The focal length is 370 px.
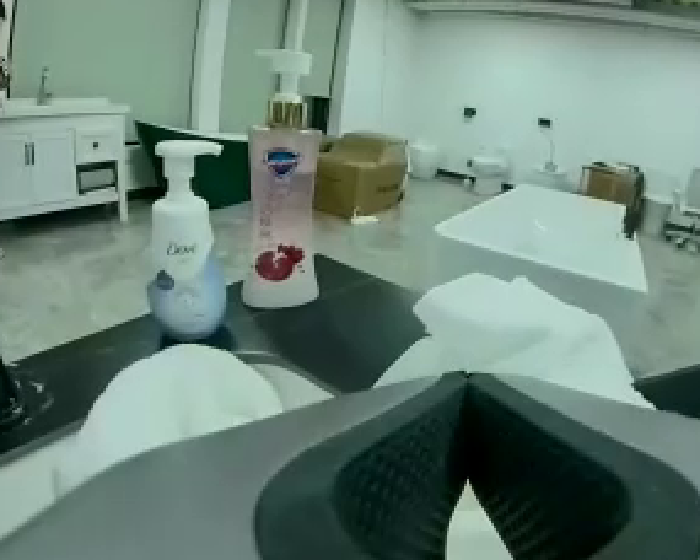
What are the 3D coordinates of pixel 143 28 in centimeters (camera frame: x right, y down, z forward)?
(-191.5, -200.4, 273.0)

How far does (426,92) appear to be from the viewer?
524.3 centimetres

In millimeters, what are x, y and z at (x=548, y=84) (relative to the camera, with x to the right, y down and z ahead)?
(2570, -2583, 4000)

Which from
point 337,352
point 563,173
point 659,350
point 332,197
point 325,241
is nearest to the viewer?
point 337,352

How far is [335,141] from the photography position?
11.991ft

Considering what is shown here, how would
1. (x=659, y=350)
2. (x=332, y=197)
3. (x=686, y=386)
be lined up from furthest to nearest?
1. (x=332, y=197)
2. (x=659, y=350)
3. (x=686, y=386)

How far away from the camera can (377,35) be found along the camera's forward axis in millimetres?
4483

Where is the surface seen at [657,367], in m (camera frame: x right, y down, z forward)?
(1.394, 0.494, 1.394)

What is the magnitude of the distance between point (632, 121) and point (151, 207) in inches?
209.86

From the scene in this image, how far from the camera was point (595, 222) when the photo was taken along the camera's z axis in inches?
72.64

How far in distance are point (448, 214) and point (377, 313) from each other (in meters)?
3.396

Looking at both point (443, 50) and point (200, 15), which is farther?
point (443, 50)

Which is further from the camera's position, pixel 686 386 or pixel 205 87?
pixel 205 87

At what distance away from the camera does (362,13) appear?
4.140 m

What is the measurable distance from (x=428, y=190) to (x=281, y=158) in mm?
4421

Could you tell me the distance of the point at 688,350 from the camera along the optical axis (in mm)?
1471

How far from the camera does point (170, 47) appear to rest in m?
2.994

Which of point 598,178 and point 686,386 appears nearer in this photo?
point 686,386

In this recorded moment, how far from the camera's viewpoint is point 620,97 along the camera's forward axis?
344.4cm

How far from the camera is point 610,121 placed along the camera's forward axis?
3642 millimetres

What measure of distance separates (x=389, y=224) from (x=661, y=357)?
2.289 meters

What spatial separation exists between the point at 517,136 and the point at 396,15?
2550mm

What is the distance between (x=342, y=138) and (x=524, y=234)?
2140 millimetres
